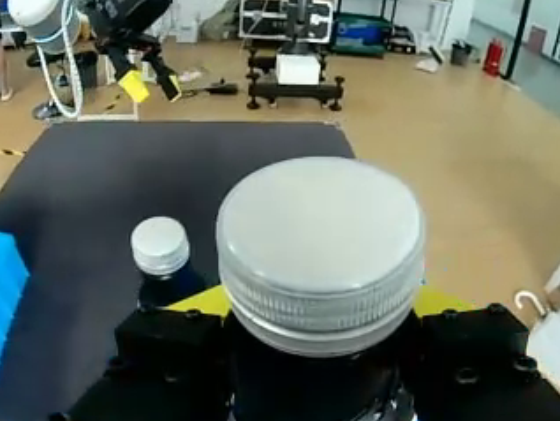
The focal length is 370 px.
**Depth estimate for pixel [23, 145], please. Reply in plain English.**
I'd estimate 1.98 meters.

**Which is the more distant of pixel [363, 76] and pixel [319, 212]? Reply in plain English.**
Pixel [363, 76] is further.

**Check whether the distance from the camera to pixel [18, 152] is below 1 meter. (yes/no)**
no

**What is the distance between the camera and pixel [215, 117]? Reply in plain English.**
It's roughly 2.45 meters from the lens.

